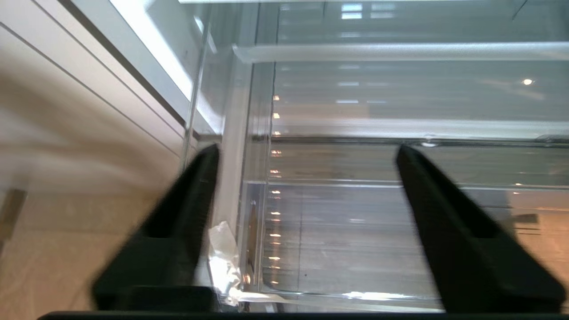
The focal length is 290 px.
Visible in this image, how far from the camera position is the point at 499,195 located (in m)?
0.36

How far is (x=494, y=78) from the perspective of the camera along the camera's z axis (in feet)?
1.12

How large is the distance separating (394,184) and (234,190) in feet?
0.70

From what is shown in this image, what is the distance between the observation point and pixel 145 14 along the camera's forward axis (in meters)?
0.22

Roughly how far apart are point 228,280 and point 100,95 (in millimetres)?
275

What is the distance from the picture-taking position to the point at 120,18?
218mm

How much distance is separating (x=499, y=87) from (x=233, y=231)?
353 mm

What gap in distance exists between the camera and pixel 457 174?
371 mm

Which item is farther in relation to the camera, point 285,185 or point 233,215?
point 285,185

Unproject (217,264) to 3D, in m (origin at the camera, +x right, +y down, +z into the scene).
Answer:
(-0.064, 0.095, 0.261)

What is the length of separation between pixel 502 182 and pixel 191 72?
0.40 m

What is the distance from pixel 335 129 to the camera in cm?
38.4

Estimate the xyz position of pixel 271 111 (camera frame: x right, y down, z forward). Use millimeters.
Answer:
(-19, -64, 371)

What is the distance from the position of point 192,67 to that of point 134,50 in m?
0.06

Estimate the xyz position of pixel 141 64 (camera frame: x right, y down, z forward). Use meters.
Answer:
(-0.139, -0.092, 0.270)

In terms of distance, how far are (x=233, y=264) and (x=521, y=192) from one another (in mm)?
362

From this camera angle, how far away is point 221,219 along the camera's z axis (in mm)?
269

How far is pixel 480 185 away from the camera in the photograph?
0.37m

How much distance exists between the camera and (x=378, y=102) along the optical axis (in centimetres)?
34.9
